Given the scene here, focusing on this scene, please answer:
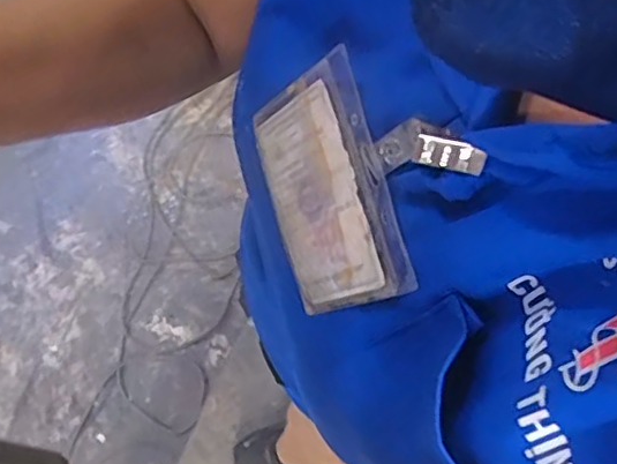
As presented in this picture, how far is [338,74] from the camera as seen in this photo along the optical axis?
27.6 cm

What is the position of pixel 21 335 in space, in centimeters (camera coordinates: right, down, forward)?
(-81.7, 29.4, 195.7)

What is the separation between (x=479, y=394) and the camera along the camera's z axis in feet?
0.754

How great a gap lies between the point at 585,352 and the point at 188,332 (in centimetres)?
180.7

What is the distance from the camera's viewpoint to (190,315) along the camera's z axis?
6.410ft

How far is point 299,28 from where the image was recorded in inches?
12.24

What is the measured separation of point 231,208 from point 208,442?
2.751 ft

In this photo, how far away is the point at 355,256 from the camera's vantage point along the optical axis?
0.289 meters

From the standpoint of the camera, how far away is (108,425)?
6.187ft

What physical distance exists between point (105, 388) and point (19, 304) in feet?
1.160

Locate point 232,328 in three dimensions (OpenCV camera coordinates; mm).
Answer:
(-214, 271, 1936)

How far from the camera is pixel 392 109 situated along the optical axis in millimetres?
263

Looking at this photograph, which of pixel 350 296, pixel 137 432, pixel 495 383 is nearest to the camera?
pixel 495 383

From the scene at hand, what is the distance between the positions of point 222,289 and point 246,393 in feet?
2.041

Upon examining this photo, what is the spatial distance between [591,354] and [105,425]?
6.150ft

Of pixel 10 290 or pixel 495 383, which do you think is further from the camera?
pixel 10 290

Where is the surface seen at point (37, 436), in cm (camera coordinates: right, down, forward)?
(-75.2, 56.8, 190.7)

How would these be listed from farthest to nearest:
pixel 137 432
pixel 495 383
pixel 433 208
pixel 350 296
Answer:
pixel 137 432 > pixel 350 296 > pixel 433 208 > pixel 495 383

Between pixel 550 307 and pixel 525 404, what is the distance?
0.034m

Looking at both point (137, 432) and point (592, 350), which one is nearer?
point (592, 350)

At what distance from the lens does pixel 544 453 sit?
7.74 inches

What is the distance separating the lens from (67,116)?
31.1cm

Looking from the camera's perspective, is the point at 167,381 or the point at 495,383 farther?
the point at 167,381
